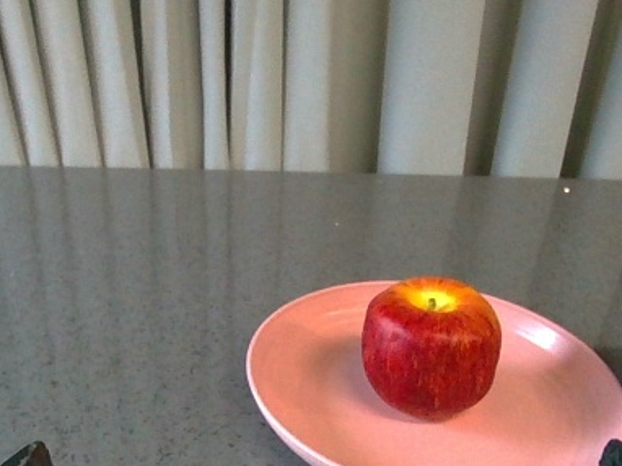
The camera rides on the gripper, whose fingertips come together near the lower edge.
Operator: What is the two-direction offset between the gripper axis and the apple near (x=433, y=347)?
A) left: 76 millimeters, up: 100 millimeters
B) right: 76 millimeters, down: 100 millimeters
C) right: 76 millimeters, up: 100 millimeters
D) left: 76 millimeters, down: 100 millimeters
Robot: B
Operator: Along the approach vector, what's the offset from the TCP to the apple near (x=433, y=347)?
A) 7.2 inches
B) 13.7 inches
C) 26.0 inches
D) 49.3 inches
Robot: A
